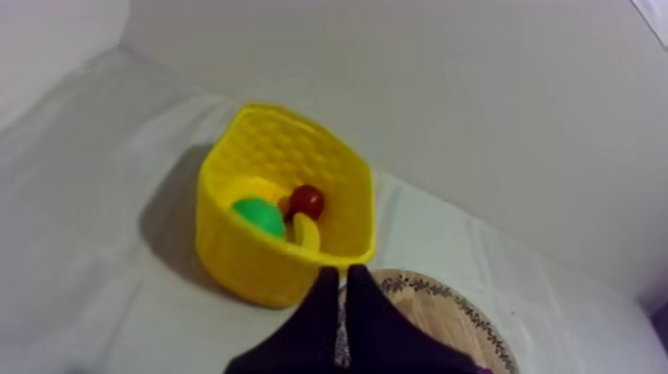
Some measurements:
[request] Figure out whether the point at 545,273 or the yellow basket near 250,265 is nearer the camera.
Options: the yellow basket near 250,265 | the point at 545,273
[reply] the yellow basket near 250,265
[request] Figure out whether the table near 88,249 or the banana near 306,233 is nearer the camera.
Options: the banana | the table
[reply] the table
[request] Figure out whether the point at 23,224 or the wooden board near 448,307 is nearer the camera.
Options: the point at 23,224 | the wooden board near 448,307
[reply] the point at 23,224
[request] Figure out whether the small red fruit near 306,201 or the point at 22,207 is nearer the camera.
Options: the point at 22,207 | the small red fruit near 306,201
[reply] the point at 22,207
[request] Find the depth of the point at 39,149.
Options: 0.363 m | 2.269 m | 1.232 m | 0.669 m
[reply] 0.363 m
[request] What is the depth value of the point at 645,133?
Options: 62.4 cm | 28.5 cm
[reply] 62.4 cm
